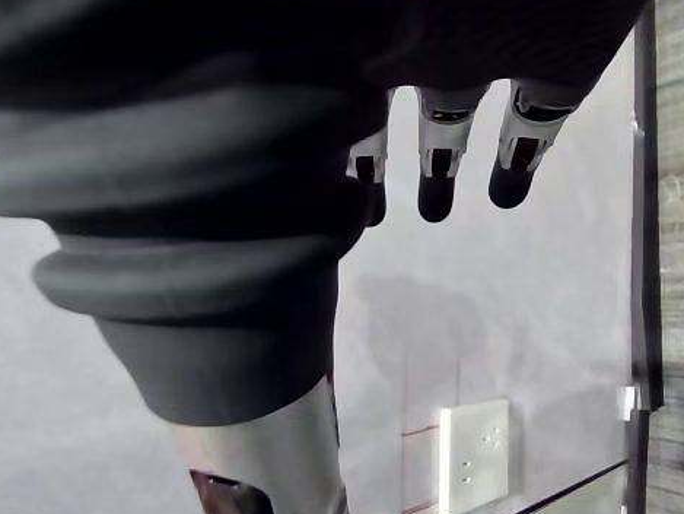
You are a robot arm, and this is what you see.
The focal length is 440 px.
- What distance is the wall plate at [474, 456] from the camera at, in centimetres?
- That's 35.3 cm.
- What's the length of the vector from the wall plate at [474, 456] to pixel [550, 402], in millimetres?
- Somewhere around 137 mm.
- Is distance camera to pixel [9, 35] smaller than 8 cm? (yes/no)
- Yes
